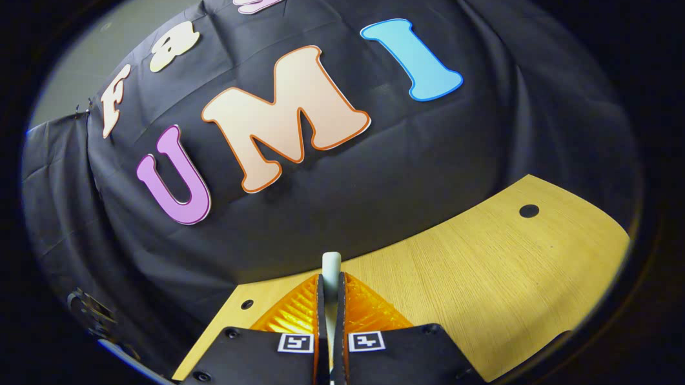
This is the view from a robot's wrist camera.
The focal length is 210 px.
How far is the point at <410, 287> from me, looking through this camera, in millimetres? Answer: Around 356 millimetres
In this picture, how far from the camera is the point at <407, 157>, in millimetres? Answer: Around 450 millimetres
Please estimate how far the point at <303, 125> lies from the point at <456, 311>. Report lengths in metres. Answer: Around 0.513 metres
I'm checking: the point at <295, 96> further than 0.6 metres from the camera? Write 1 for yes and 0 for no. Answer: 0
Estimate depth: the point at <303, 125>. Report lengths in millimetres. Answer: Around 435 millimetres
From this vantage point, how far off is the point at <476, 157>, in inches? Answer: Around 17.4 inches
